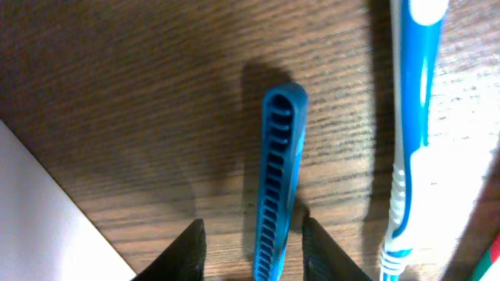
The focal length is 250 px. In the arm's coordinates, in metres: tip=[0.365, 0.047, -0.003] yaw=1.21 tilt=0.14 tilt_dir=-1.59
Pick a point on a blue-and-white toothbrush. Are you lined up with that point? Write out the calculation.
Blue-and-white toothbrush: at (417, 15)
Going straight down, the gripper lands at: (250, 217)
Offset right in the image ≈ 0.036 m
Offset up in the image ≈ 0.074 m
Image right, in the arm's axes = (cos(yaw), sin(yaw)) = (cos(1.21), sin(1.21)) = (0.353, 0.936)
Image up, in the arm's axes = (-sin(yaw), cos(yaw)) = (-0.936, 0.353)
Move = offset right × image right + offset up × image up = 0.036 × (0.353, 0.936) + 0.074 × (-0.936, 0.353) = (-0.057, 0.060) m
Target = tip + move = (0.365, 0.047) + (-0.057, 0.060) = (0.308, 0.107) m
Distance to move = √((-0.057)² + 0.060²) = 0.083 m
Lined up (within 0.02 m)? 0.083 ≥ 0.02, so no
